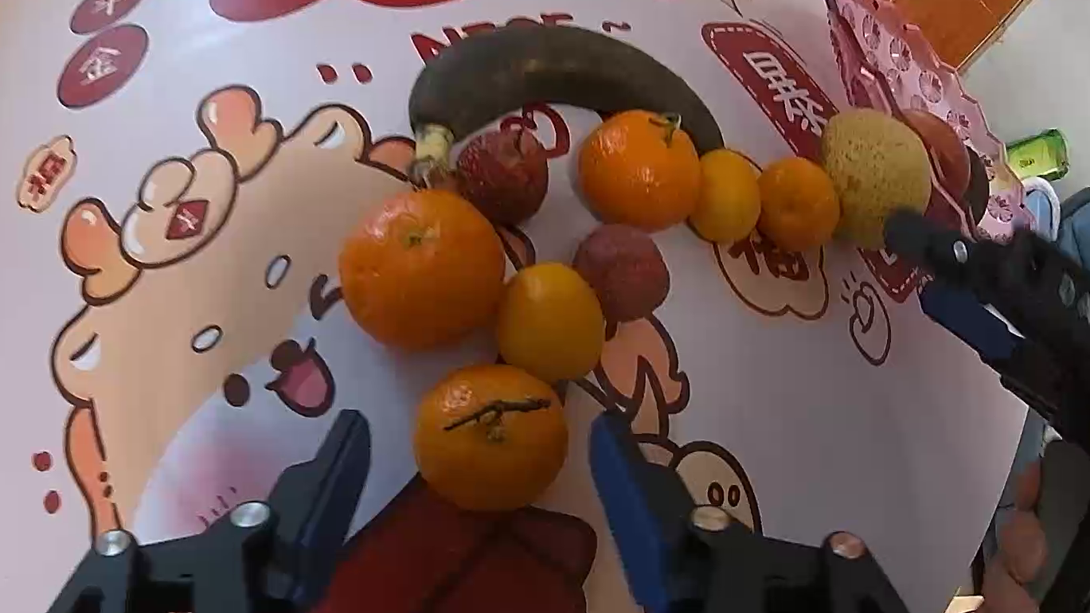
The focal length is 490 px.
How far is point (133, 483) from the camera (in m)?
0.118
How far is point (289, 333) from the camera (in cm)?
14.4
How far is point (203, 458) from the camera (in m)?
0.126
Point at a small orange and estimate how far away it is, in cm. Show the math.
Pixel: (490, 436)
Opposite edges: (413, 437), (568, 437)
Apparent size = 568 - 413 = 155 px
True size ≈ 3.8 cm
Distance = focal length * true size / apparent size = 490 * 3.8 / 155 = 12.0 cm
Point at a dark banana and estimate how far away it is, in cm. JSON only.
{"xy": [556, 70], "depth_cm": 17.3}
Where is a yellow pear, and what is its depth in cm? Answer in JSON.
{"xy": [874, 177], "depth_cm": 15.1}
